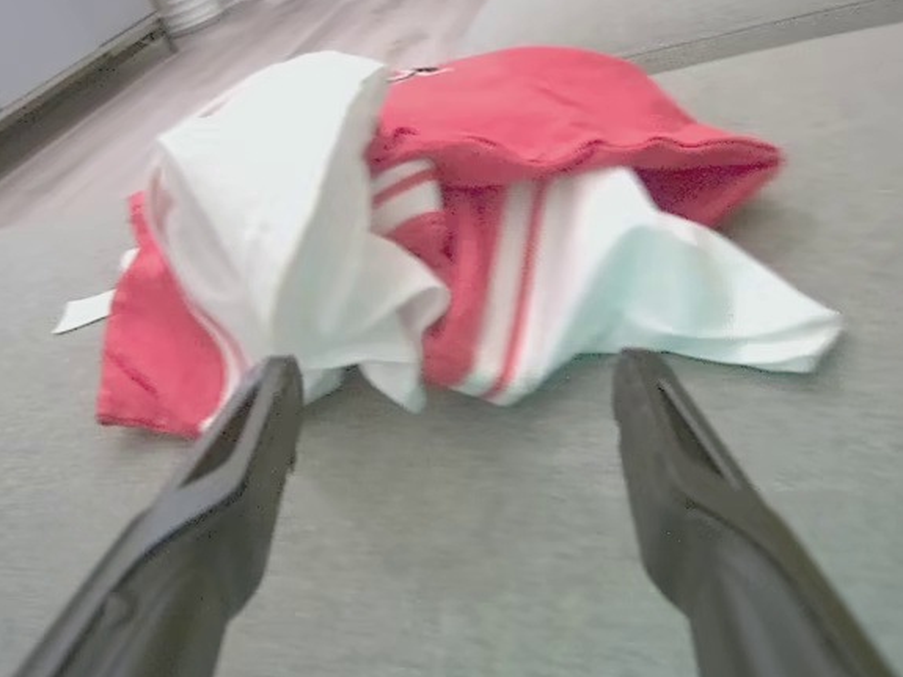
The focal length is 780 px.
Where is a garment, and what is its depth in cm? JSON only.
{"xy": [442, 223], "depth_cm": 21.8}
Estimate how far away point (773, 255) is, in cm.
22.6
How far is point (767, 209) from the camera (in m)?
0.24
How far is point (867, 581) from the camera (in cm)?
14.8
